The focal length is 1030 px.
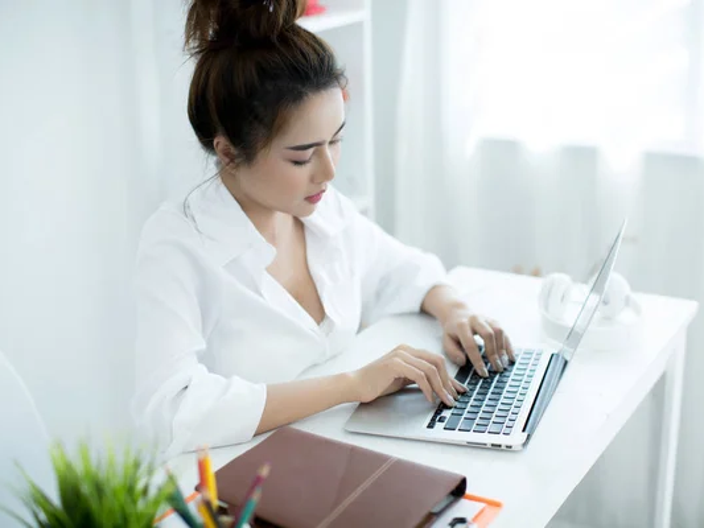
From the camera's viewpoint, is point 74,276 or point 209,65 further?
point 74,276

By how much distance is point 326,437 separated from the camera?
1.36 m

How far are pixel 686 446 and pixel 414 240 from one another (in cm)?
86

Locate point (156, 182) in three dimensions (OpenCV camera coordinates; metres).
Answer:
(-0.42, -0.18, 2.22)

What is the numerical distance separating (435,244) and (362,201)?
32 cm

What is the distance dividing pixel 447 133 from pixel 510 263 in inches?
14.5

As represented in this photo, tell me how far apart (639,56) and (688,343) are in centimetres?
67

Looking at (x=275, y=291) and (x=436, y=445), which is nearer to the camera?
(x=436, y=445)

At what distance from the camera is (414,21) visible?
8.35ft

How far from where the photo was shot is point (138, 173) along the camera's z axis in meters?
2.25

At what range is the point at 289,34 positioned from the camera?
1570 mm

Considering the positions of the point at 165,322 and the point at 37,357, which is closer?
the point at 165,322

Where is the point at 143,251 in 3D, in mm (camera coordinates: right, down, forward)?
(-316, -19, 1560)

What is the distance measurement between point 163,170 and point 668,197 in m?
1.15

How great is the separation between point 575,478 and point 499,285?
0.68m

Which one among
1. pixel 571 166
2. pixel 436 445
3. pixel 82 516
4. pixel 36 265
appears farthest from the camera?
pixel 571 166

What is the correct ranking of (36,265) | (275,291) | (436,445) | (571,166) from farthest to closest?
1. (571,166)
2. (36,265)
3. (275,291)
4. (436,445)

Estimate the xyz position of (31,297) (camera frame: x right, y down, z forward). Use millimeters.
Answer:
(-650, 68, 2090)

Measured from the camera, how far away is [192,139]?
220 centimetres

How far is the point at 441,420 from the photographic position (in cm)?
142

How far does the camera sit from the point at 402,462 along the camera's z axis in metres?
1.24

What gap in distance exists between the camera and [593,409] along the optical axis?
1.48 meters

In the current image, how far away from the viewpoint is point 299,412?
1440 millimetres
